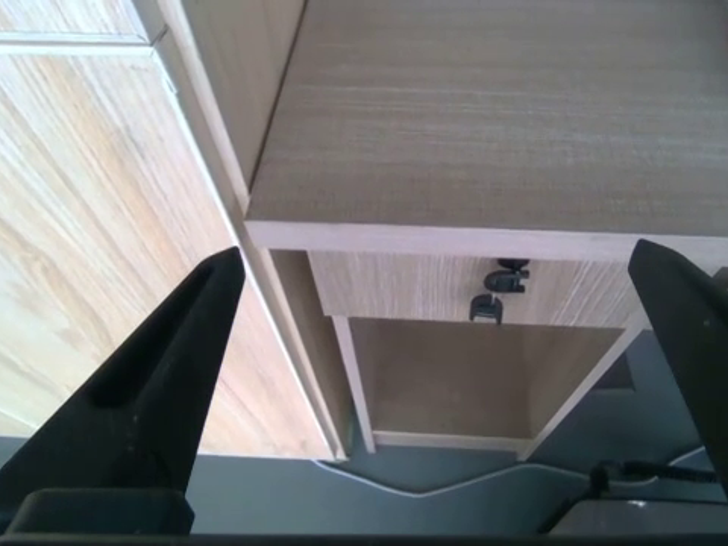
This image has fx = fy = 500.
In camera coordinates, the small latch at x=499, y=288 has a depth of 0.315 m.
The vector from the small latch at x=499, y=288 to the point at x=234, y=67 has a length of 0.200 m.
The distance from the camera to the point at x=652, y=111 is 0.323 m.
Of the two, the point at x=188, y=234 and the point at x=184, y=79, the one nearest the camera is the point at x=184, y=79.
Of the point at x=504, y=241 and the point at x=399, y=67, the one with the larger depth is the point at x=399, y=67.
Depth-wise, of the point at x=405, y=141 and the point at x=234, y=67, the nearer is the point at x=234, y=67.
